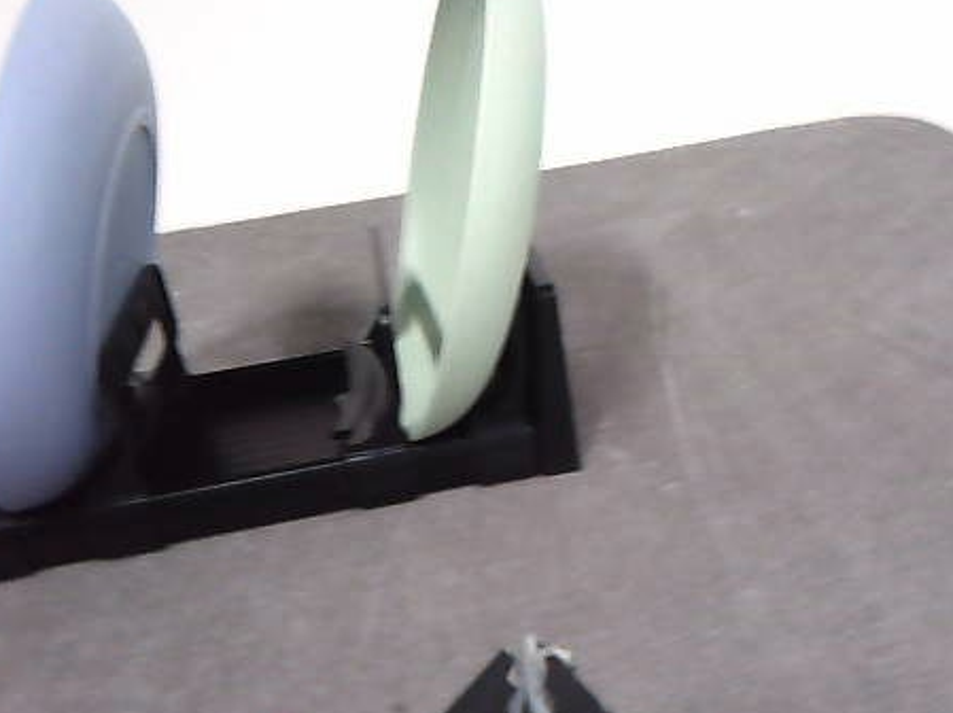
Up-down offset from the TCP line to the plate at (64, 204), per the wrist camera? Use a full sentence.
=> Measured in the wrist cam image, the plate at (64, 204)'s vertical distance from the end effector's aim line is 4.7cm up.
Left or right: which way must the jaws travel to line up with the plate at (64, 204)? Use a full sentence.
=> With respect to the fingers, the plate at (64, 204) is located on the left.
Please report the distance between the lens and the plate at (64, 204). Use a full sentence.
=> The scene depth at the plate at (64, 204) is 28.8cm.
